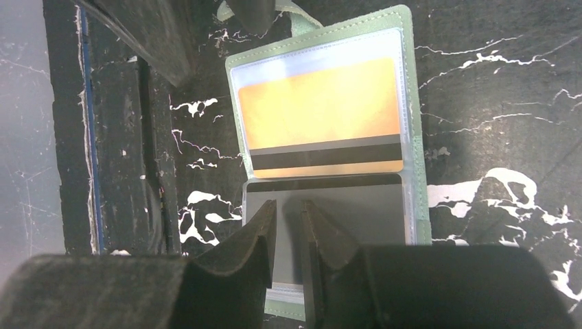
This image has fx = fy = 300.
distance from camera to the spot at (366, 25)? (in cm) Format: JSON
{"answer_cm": 13.7}
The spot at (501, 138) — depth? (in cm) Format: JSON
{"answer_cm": 13.3}
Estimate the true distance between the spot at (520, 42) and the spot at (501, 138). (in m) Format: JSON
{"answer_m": 0.042}
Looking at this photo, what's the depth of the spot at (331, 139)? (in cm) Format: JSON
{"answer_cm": 15.4}
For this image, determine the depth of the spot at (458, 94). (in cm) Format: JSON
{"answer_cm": 13.9}
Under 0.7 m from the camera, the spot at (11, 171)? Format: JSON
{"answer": true}
